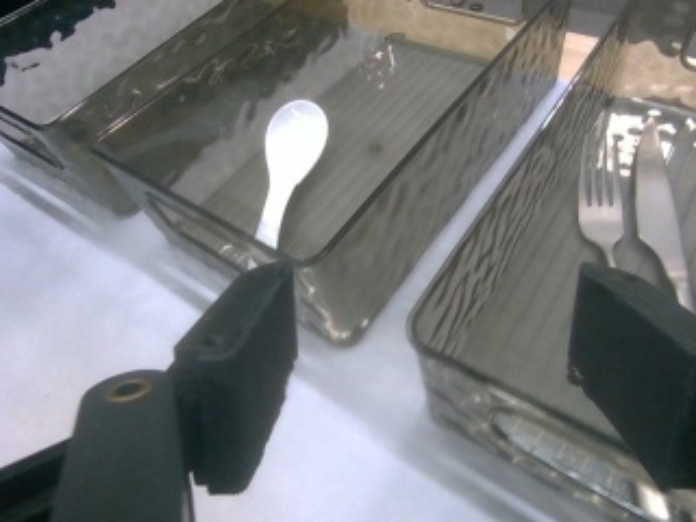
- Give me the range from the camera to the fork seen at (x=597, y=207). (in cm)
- Roughly 25.8 centimetres.
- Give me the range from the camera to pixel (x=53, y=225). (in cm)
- Roughly 33.6 centimetres.
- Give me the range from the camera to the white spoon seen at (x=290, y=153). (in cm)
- Roughly 30.7 centimetres.
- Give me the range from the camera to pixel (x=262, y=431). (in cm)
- Roughly 8.0 centimetres.
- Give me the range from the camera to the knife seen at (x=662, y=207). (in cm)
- Roughly 24.8 centimetres.
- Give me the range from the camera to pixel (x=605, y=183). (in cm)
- Roughly 26.7 centimetres.
